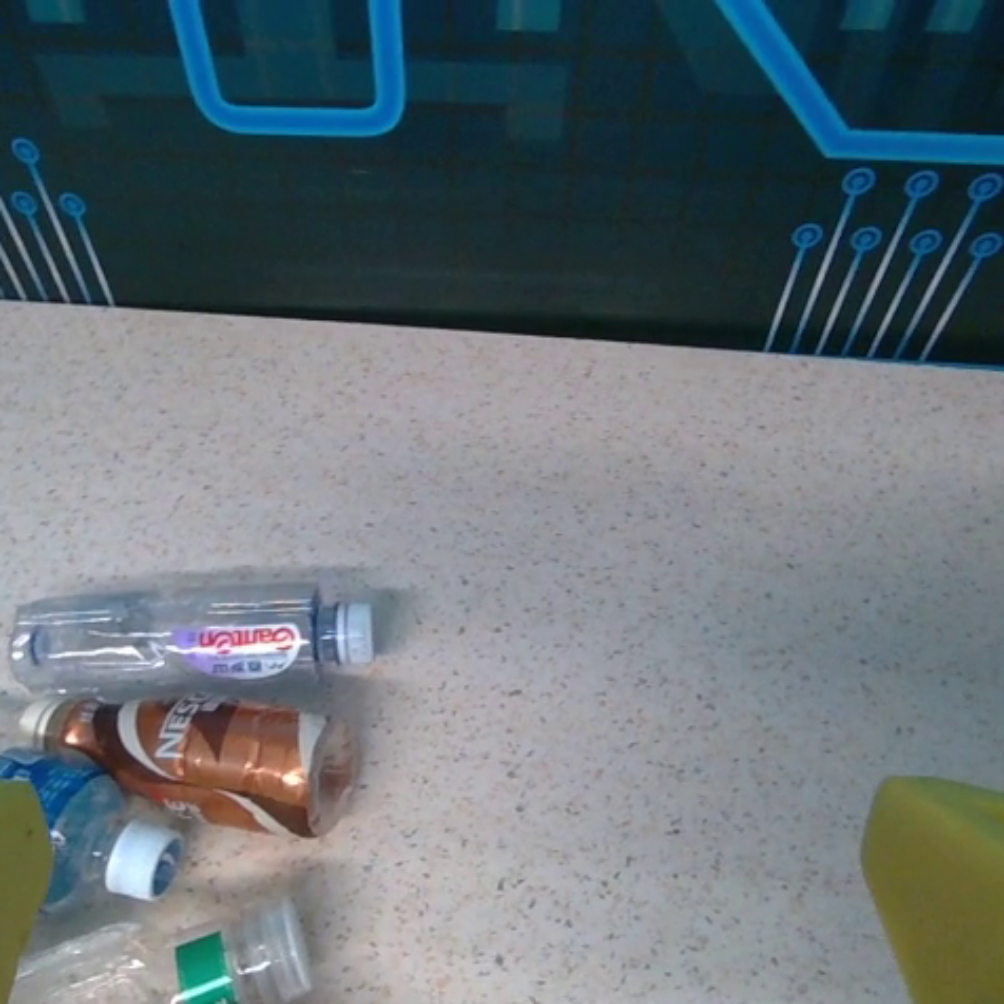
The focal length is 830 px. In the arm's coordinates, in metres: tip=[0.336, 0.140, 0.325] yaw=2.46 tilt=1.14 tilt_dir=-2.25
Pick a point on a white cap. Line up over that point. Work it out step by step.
White cap: at (148, 848)
Where the gripper would land: below the image
Gap right in the image: about -0.135 m
Gap up in the image: about 0.079 m
Image right, in the arm's axes = (cos(yaw), sin(yaw)) = (cos(2.46), sin(2.46)) = (-0.777, 0.630)
Image up, in the arm's axes = (-sin(yaw), cos(yaw)) = (-0.630, -0.777)
Move = gap right * image right + gap up * image up = -0.135 * (-0.777, 0.630) + 0.079 * (-0.630, -0.777) = (0.055, -0.146) m
New position = tip + move = (0.336, 0.140) + (0.055, -0.146) = (0.391, -0.006) m
Distance to move = sqrt(0.055^2 + (-0.146)^2) = 0.156 m
Lined up to begin with (within 0.02 m)? 0.156 >= 0.02, so no
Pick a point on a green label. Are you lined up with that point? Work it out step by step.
Green label: at (205, 971)
Where the gripper would land: below the image
Gap right in the image: about -0.101 m
Gap up in the image: about 0.031 m
Image right, in the arm's axes = (cos(yaw), sin(yaw)) = (cos(2.46), sin(2.46)) = (-0.777, 0.630)
Image up, in the arm's axes = (-sin(yaw), cos(yaw)) = (-0.630, -0.777)
Move = gap right * image right + gap up * image up = -0.101 * (-0.777, 0.630) + 0.031 * (-0.630, -0.777) = (0.059, -0.088) m
New position = tip + move = (0.336, 0.140) + (0.059, -0.088) = (0.395, 0.052) m
Distance to move = sqrt(0.059^2 + (-0.088)^2) = 0.106 m
Lined up (within 0.02 m)? 0.106 >= 0.02, so no
